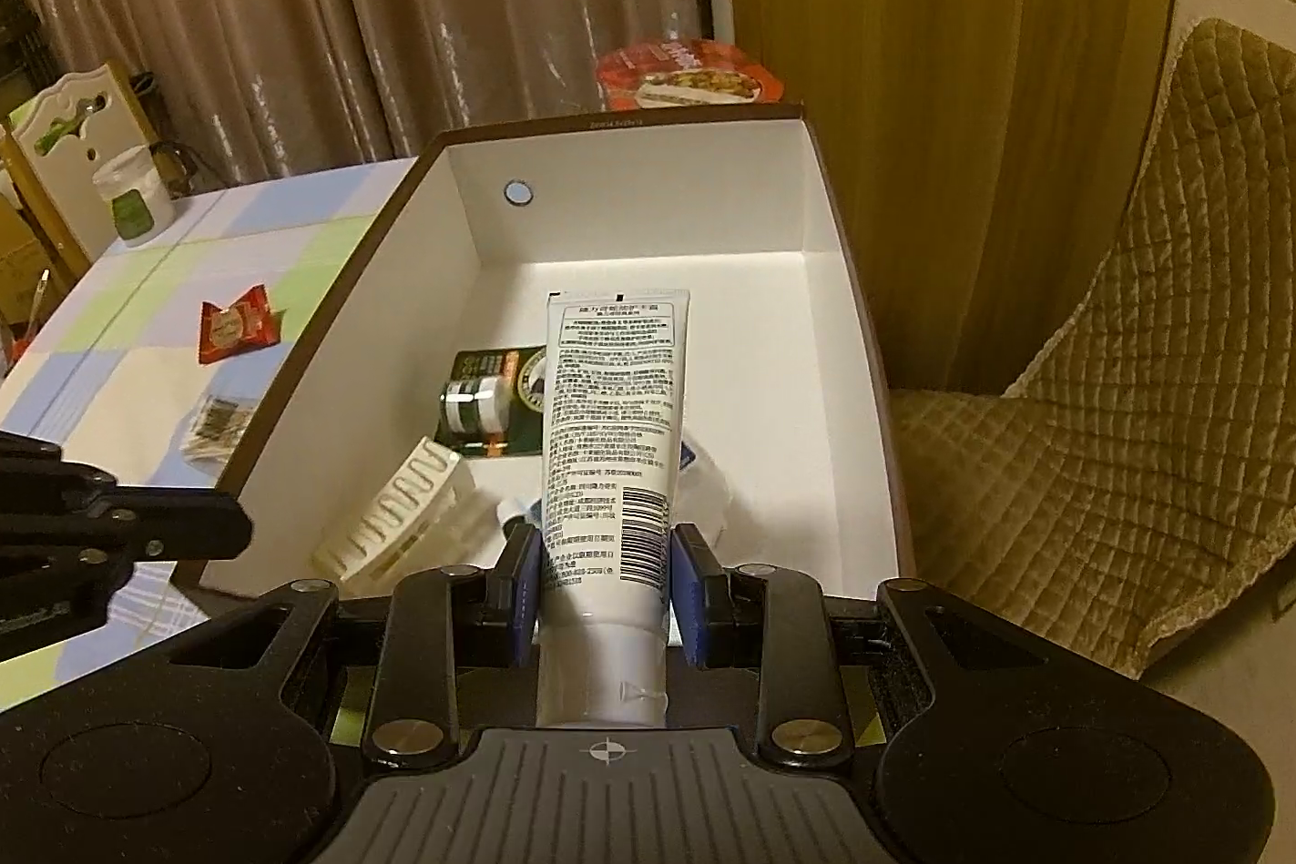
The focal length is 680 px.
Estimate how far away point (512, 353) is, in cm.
43.1
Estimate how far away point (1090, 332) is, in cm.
63.0
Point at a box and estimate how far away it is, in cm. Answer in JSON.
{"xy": [637, 186], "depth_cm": 44.3}
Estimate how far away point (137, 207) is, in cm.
64.5
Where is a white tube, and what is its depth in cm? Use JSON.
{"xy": [618, 404], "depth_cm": 15.8}
